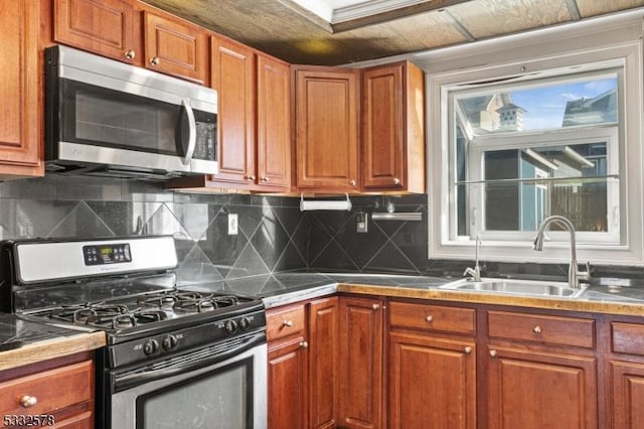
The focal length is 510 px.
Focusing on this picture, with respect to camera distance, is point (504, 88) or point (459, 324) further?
point (504, 88)

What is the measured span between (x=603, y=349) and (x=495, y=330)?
436 millimetres

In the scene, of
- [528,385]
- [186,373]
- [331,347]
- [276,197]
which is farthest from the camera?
[276,197]

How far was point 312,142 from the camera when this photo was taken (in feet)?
9.82

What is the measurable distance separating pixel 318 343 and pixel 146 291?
0.89m

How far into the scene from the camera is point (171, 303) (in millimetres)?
2170

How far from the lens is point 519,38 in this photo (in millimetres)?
2834

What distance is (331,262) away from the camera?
3.48m

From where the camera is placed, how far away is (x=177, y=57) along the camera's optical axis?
2.26 metres

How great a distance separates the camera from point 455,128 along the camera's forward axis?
318cm

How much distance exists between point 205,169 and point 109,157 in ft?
1.58

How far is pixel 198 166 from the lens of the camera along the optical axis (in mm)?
2260

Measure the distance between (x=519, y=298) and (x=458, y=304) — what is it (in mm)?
292

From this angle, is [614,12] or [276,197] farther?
[276,197]

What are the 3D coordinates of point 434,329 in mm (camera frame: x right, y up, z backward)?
(551, -566, -2496)

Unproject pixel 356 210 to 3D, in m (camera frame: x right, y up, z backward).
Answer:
(0.23, 0.02, -3.38)

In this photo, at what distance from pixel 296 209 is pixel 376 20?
4.49ft

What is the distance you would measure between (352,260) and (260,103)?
4.10 feet

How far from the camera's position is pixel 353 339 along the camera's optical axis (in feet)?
8.87

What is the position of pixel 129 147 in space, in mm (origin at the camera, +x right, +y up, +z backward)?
(-750, 261, -1979)

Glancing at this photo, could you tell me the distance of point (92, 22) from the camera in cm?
192

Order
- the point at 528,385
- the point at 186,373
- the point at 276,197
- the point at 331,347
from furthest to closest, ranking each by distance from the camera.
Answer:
the point at 276,197 → the point at 331,347 → the point at 528,385 → the point at 186,373

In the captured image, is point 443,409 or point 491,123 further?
point 491,123
